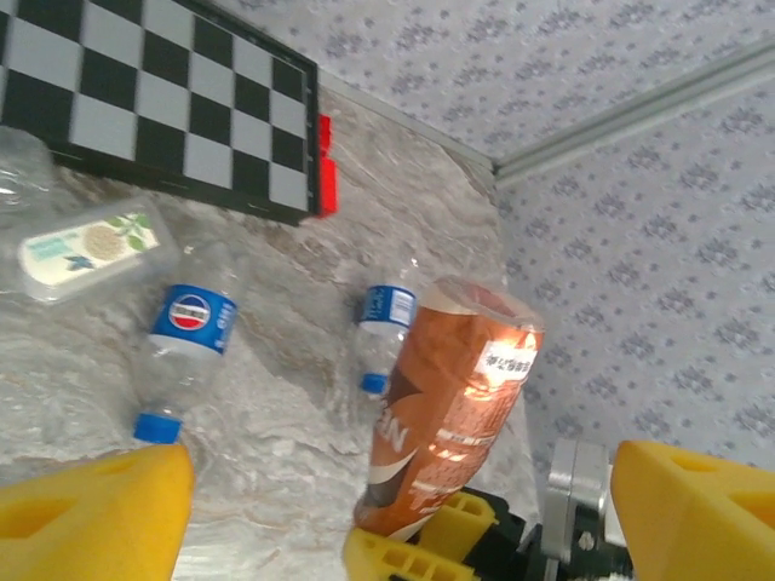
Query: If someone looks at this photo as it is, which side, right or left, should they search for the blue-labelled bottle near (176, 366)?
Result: left
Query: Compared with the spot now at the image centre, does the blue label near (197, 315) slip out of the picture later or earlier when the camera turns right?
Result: earlier
